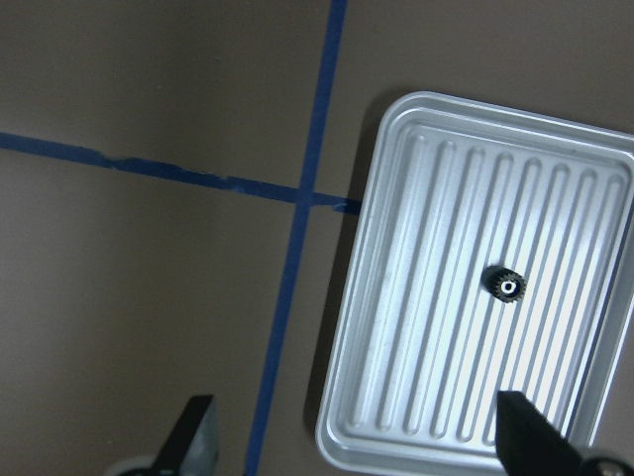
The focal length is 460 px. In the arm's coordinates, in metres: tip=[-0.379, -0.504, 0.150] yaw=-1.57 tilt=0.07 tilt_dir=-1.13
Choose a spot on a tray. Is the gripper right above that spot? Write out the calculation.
Tray: pixel (478, 185)
Going straight down, the gripper lands at: (322, 304)
Gap right in the picture ≈ 0.106 m
Gap up in the picture ≈ 0.079 m
Picture right, in the arm's axes = (cos(yaw), sin(yaw)) = (cos(-1.57), sin(-1.57)) = (0.001, -1.000)
Picture up, in the arm's axes = (-sin(yaw), cos(yaw)) = (1.000, 0.001)
Move = gap right × picture right + gap up × picture up = 0.106 × (0.001, -1.000) + 0.079 × (1.000, 0.001) = (0.079, -0.106) m
Goal = tip + move = (-0.379, -0.504) + (0.079, -0.106) = (-0.300, -0.610) m
Distance to move = √(0.079² + (-0.106)²) = 0.132 m
Lined up (within 0.02 m)? 0.132 ≥ 0.02, so no
